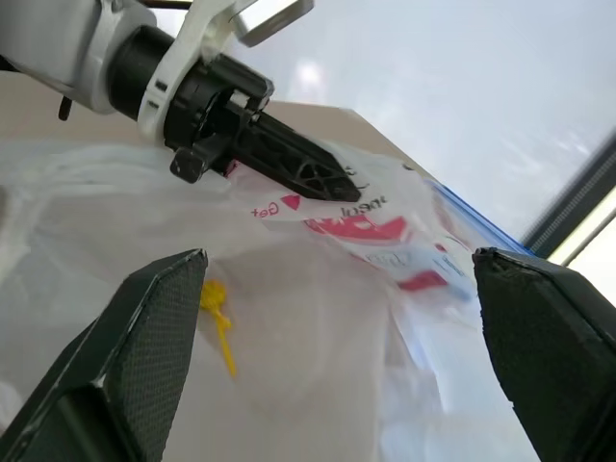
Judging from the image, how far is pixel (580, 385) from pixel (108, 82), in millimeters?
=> In the real scene, pixel (580, 385) and pixel (108, 82) are separated by 209 mm, point to point.
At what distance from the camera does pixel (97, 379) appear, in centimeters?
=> From the viewpoint of this photo, pixel (97, 379) is 5.5 cm away.
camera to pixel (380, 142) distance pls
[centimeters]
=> Relative to the camera, pixel (380, 142) sits at a depth of 78.7 cm.
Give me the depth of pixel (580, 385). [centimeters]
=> The distance from the camera to pixel (580, 385) is 6.1 cm.
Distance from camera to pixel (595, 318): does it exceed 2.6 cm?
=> yes
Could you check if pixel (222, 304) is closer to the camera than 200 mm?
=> no
